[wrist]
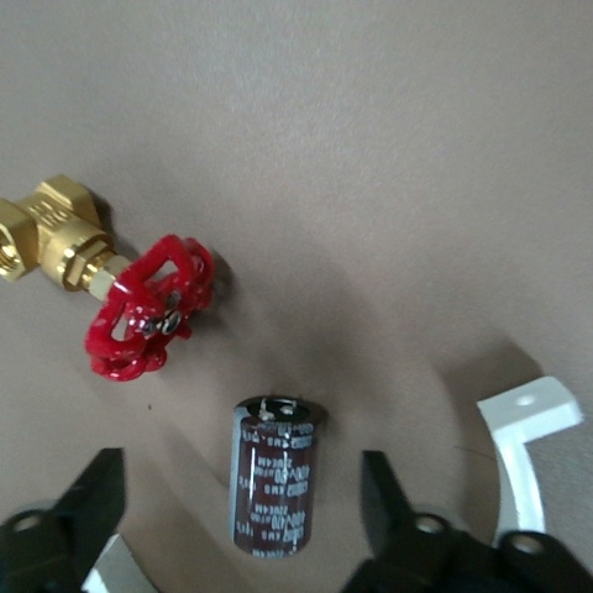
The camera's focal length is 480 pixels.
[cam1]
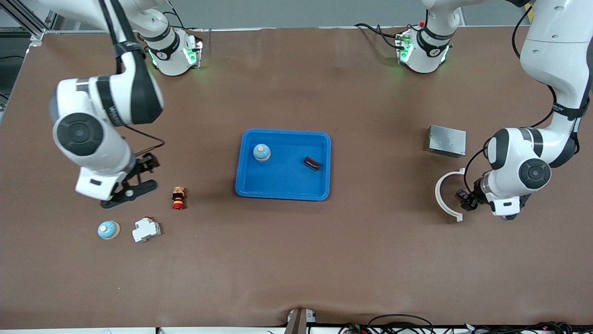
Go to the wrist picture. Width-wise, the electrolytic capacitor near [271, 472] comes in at 1.1 inches.
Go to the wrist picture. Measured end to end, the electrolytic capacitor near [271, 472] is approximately 2.1 inches.
